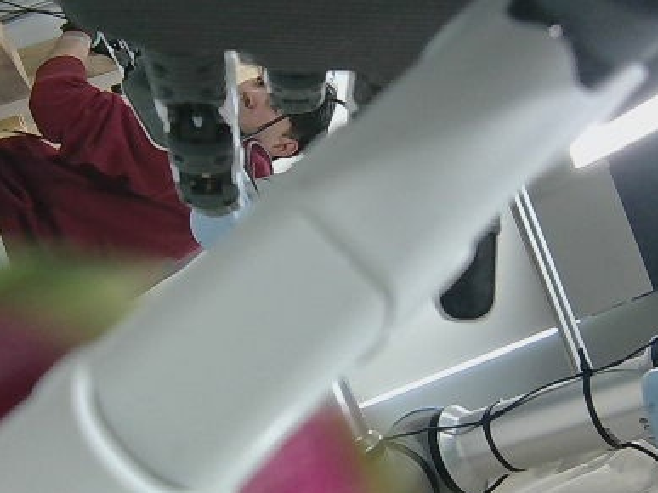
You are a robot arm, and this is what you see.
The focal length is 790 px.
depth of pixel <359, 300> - 0.069 m
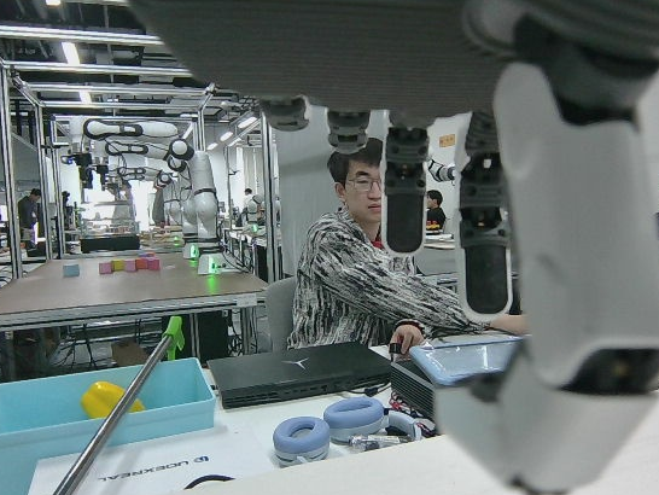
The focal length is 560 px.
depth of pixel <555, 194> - 0.075 m
